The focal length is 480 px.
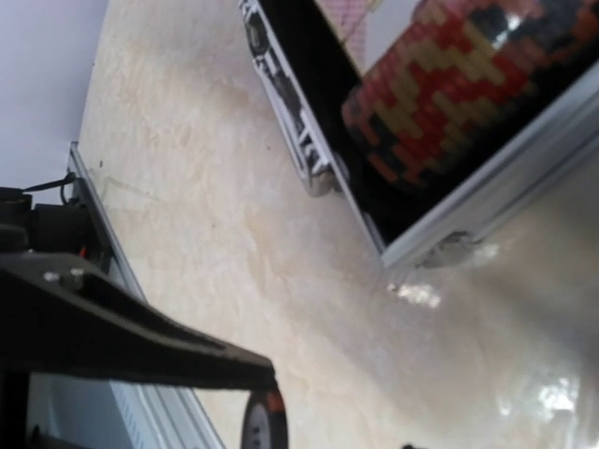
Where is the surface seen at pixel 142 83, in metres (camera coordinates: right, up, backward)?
(-0.143, 0.133, -0.427)

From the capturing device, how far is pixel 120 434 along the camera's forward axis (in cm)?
42.9

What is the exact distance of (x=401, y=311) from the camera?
16.9 cm

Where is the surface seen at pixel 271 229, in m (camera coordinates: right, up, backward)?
(-0.012, -0.002, -0.239)

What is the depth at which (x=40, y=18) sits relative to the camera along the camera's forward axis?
572 mm

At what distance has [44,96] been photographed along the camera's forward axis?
62.5cm

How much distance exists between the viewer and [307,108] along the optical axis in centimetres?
16.3

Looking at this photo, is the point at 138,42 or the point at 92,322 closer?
the point at 92,322

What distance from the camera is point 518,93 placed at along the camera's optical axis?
10.4cm

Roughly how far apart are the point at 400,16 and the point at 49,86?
24.75 inches

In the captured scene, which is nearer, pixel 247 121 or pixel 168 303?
pixel 247 121

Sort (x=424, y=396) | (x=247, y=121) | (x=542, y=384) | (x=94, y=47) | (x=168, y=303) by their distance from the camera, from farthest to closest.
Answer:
(x=94, y=47), (x=168, y=303), (x=247, y=121), (x=424, y=396), (x=542, y=384)

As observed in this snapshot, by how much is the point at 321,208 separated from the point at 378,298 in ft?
0.17

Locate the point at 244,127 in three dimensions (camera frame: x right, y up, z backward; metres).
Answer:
(-0.028, 0.055, -0.266)

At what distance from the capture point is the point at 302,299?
216 mm

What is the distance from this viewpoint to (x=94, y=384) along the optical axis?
0.51 metres

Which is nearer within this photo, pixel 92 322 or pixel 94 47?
pixel 92 322

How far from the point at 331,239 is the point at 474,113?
0.334 feet

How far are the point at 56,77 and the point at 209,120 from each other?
1.472 ft

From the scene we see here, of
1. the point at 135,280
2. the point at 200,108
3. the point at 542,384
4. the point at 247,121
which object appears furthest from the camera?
the point at 135,280

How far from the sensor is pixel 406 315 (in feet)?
0.55

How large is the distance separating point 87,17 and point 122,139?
0.878 ft

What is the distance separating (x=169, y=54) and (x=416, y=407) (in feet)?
1.08
